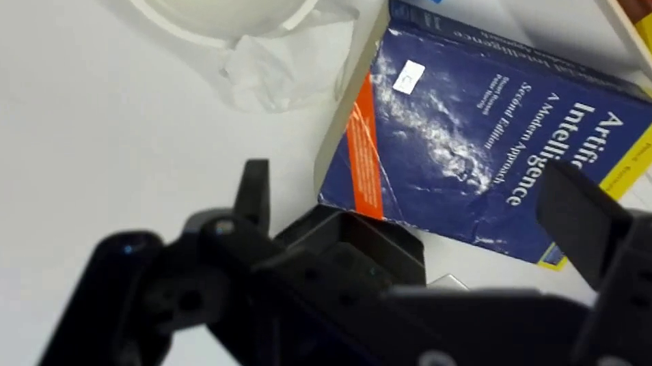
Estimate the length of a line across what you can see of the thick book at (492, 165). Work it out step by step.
Real size ≈ 17.1 cm
Endpoints: (466, 241), (534, 49)
Apparent size = √((534 − 466)² + (241 − 49)²) = 204 px
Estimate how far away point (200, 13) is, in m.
0.363
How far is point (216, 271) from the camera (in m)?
0.109
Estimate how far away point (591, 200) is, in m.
0.131
